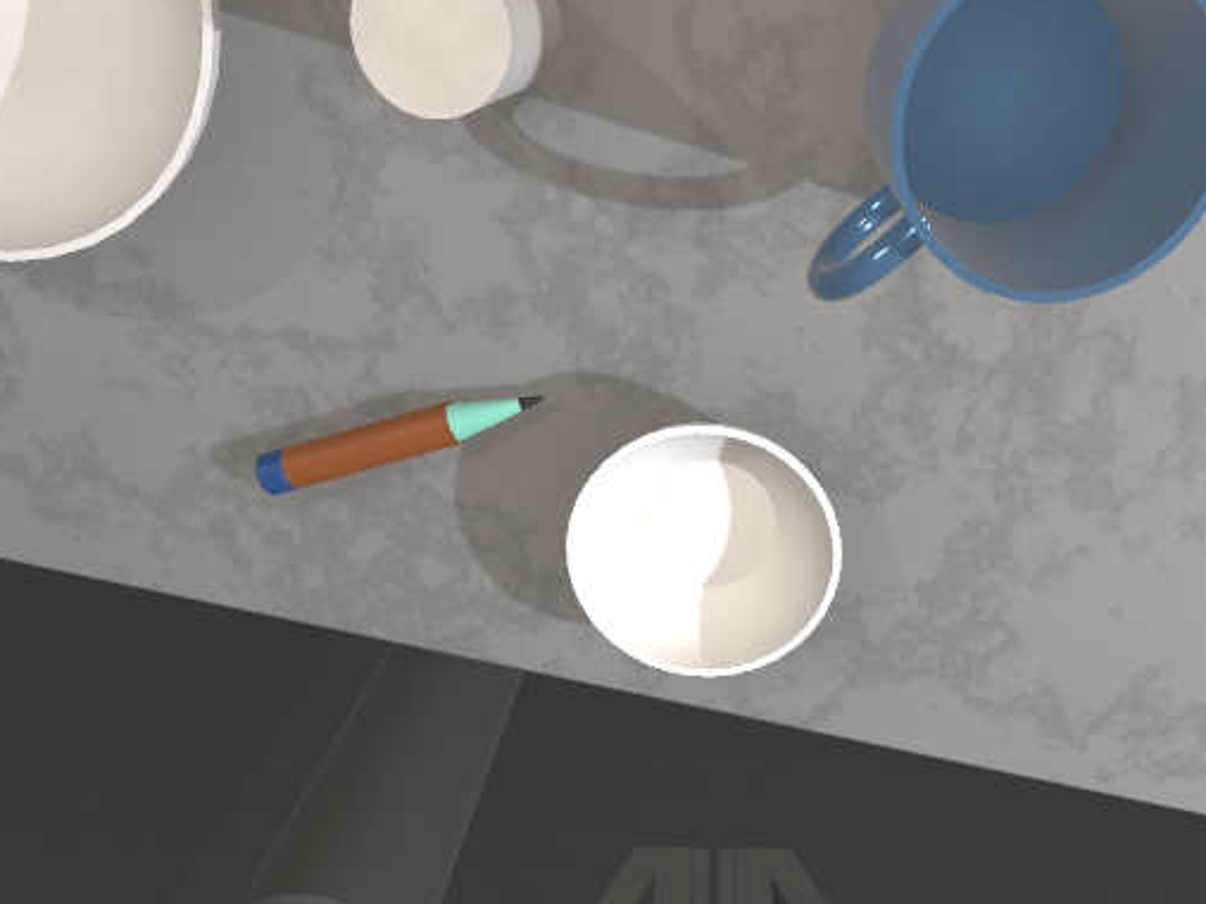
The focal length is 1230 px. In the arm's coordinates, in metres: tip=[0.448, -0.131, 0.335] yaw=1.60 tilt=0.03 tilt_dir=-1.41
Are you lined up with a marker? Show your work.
Marker: pixel (381, 443)
Spot straight below the gripper: (761, 167)
Offset right in the picture ≈ -0.139 m
Offset up in the picture ≈ -0.099 m
Picture right, in the arm's axes = (cos(yaw), sin(yaw)) = (cos(1.60), sin(1.60)) = (-0.029, 1.000)
Picture up, in the arm's axes = (-sin(yaw), cos(yaw)) = (-1.000, -0.029)
Move = offset right * picture right + offset up * picture up = -0.139 * (-0.029, 1.000) + (-0.099) * (-1.000, -0.029) = (0.103, -0.136) m
Goal = tip + move = (0.448, -0.131) + (0.103, -0.136) = (0.551, -0.267) m
Length of the move = sqrt(0.103^2 + (-0.136)^2) = 0.171 m
Lined up (within 0.02 m)? 0.171 >= 0.02, so no
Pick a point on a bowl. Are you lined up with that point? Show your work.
Bowl: pixel (705, 550)
Spot straight below the gripper: (761, 167)
Offset right in the picture ≈ -0.018 m
Offset up in the picture ≈ -0.145 m
Picture right, in the arm's axes = (cos(yaw), sin(yaw)) = (cos(1.60), sin(1.60)) = (-0.029, 1.000)
Picture up, in the arm's axes = (-sin(yaw), cos(yaw)) = (-1.000, -0.029)
Move = offset right * picture right + offset up * picture up = -0.018 * (-0.029, 1.000) + (-0.145) * (-1.000, -0.029) = (0.146, -0.014) m
Goal = tip + move = (0.448, -0.131) + (0.146, -0.014) = (0.594, -0.145) m
Length of the move = sqrt(0.146^2 + (-0.014)^2) = 0.147 m
Lined up (within 0.02 m)? 0.147 >= 0.02, so no
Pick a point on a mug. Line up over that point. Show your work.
Mug: pixel (1040, 132)
Spot straight below the gripper: (761, 167)
Offset right in the picture ≈ 0.093 m
Offset up in the picture ≈ 0.014 m
Picture right, in the arm's axes = (cos(yaw), sin(yaw)) = (cos(1.60), sin(1.60)) = (-0.029, 1.000)
Picture up, in the arm's axes = (-sin(yaw), cos(yaw)) = (-1.000, -0.029)
Move = offset right * picture right + offset up * picture up = 0.093 * (-0.029, 1.000) + 0.014 * (-1.000, -0.029) = (-0.017, 0.093) m
Goal = tip + move = (0.448, -0.131) + (-0.017, 0.093) = (0.431, -0.038) m
Length of the move = sqrt((-0.017)^2 + 0.093^2) = 0.095 m
Lined up before moving (within 0.02 m)? 0.095 >= 0.02, so no
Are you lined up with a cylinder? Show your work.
Cylinder: pixel (453, 39)
Spot straight below the gripper: (761, 167)
Offset right in the picture ≈ -0.084 m
Offset up in the picture ≈ 0.041 m
Picture right, in the arm's axes = (cos(yaw), sin(yaw)) = (cos(1.60), sin(1.60)) = (-0.029, 1.000)
Picture up, in the arm's axes = (-sin(yaw), cos(yaw)) = (-1.000, -0.029)
Move = offset right * picture right + offset up * picture up = -0.084 * (-0.029, 1.000) + 0.041 * (-1.000, -0.029) = (-0.039, -0.085) m
Goal = tip + move = (0.448, -0.131) + (-0.039, -0.085) = (0.409, -0.216) m
Length of the move = sqrt((-0.039)^2 + (-0.085)^2) = 0.094 m
Lined up (within 0.02 m)? 0.094 >= 0.02, so no
